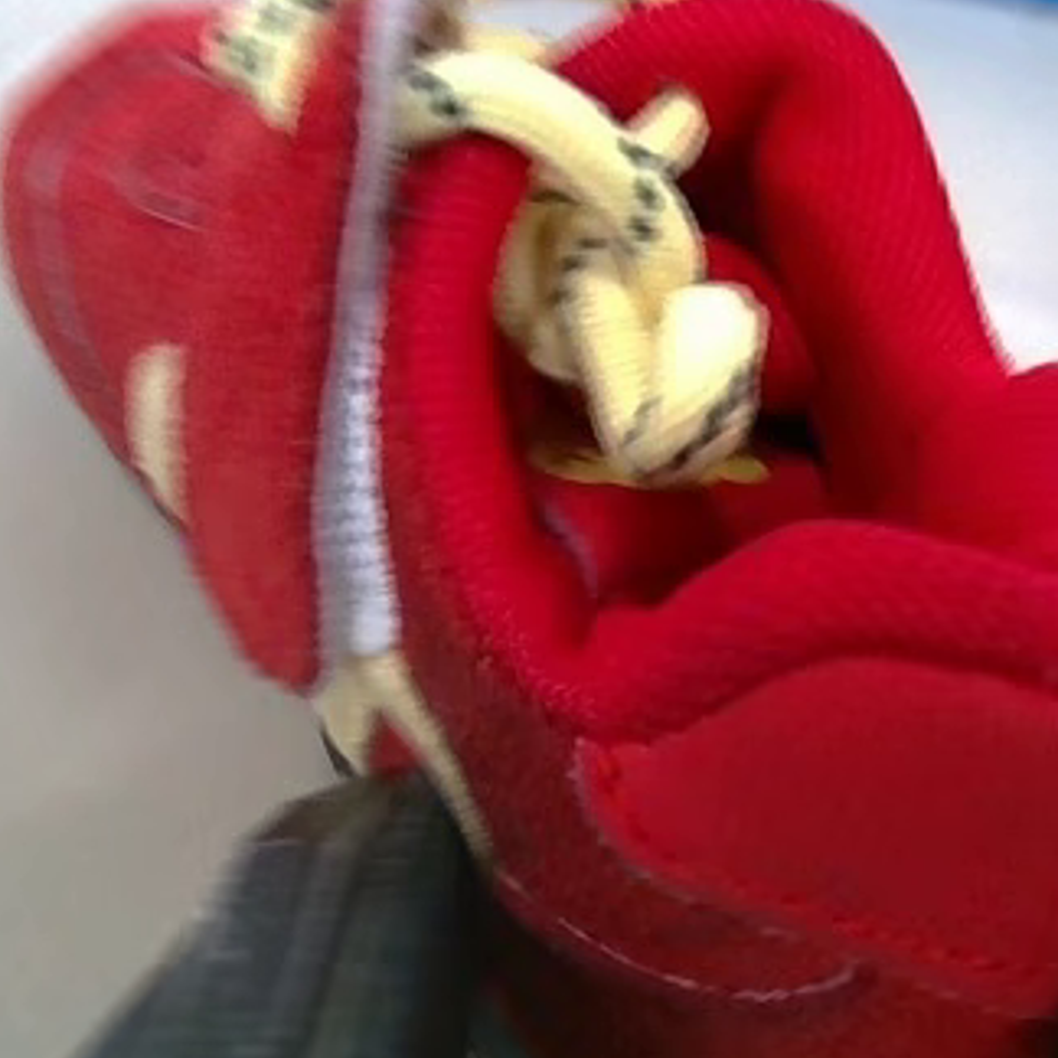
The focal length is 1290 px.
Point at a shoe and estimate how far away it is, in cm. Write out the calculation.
Location: (566, 393)
Endpoints: (327, 728), (975, 294)
Apparent size = sqrt((975 - 327)^2 + (728 - 294)^2) = 780 px
Physical size: about 5.0 cm
Distance = focal length * physical size / apparent size = 1290 * 5.0 / 780 = 8.3 cm
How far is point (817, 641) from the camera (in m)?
0.061
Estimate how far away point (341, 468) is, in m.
0.075
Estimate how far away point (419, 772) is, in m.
0.082
